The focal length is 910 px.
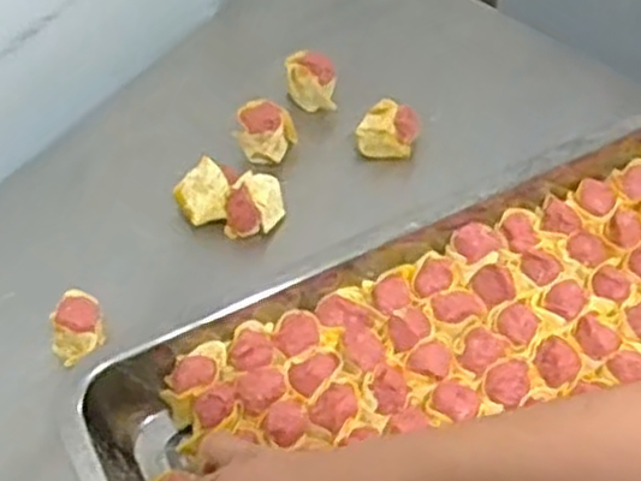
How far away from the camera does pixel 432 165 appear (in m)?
0.652

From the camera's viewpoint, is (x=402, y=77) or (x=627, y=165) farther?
(x=402, y=77)

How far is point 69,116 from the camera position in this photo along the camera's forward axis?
69.5 cm

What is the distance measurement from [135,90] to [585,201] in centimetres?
31.0

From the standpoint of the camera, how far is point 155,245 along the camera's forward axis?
2.016 feet

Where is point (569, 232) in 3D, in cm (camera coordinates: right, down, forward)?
(15.0, -0.4, 55.6)

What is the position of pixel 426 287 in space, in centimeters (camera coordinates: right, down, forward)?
(6.2, 2.8, 53.8)

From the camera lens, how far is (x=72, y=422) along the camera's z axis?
46.8cm

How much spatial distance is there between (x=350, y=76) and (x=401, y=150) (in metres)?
0.079

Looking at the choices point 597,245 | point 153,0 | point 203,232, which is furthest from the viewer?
point 153,0

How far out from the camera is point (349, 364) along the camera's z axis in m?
0.509

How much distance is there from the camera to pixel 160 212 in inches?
24.42

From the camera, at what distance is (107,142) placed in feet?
2.031

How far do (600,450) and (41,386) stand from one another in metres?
0.342

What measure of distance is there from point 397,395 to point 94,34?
1.210 feet

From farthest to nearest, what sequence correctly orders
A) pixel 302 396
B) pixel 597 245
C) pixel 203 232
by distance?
1. pixel 203 232
2. pixel 597 245
3. pixel 302 396

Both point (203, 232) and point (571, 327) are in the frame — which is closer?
point (571, 327)

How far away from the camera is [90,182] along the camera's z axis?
0.611 m

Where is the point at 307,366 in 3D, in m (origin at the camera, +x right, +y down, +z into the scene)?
(-0.007, 0.071, 0.507)

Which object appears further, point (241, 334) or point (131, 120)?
point (131, 120)

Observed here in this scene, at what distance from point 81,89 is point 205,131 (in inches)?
4.56

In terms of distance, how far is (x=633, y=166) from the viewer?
585 millimetres

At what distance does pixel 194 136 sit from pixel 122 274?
4.35 inches
